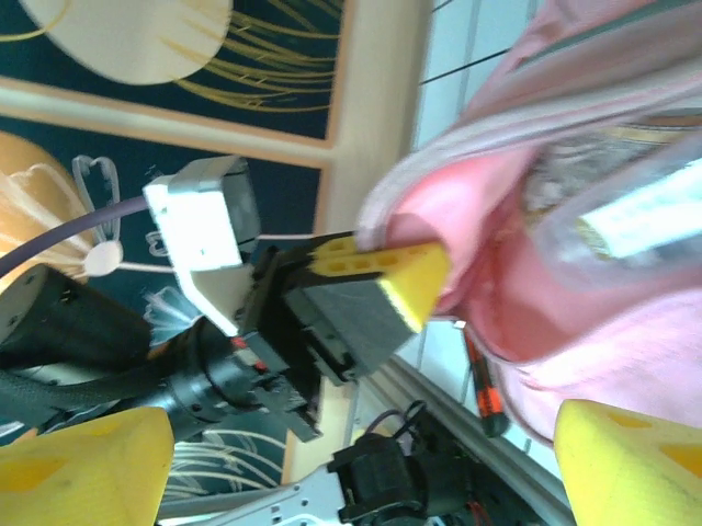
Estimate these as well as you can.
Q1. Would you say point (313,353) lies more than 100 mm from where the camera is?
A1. Yes

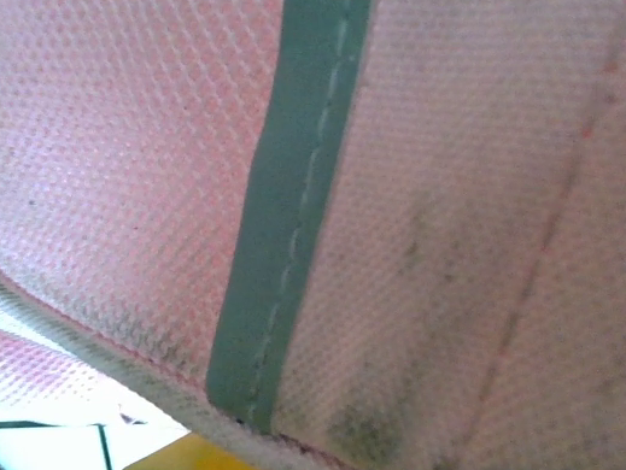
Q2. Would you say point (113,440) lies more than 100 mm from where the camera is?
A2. Yes

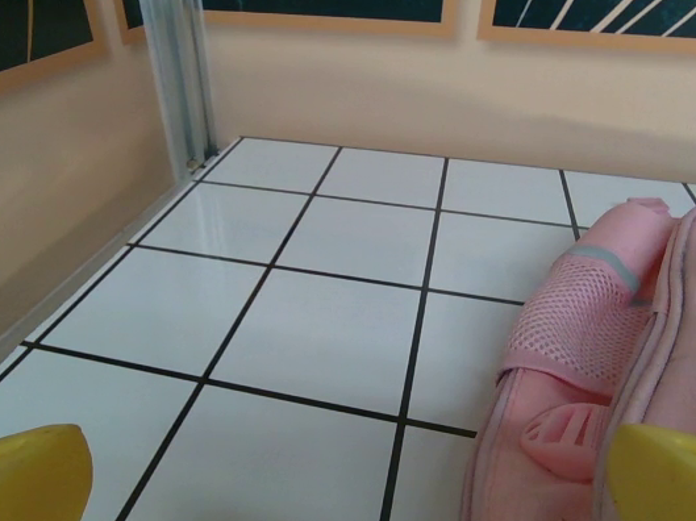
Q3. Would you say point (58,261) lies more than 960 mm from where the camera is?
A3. No

